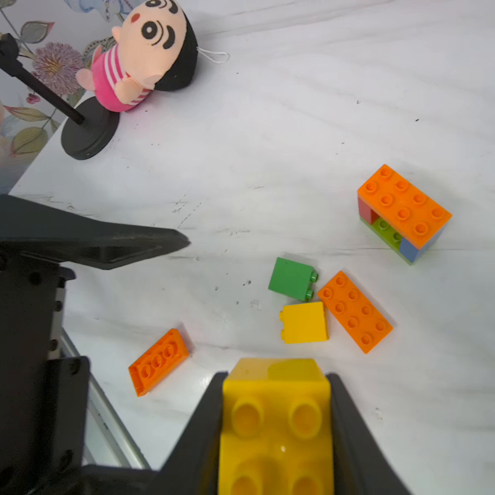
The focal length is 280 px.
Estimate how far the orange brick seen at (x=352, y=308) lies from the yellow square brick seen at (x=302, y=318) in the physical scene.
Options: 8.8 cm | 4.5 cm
4.5 cm
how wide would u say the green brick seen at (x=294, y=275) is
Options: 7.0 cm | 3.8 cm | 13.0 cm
3.8 cm
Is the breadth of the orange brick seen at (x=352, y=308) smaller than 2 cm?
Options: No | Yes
No
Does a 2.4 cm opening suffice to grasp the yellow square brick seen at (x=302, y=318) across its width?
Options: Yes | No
No
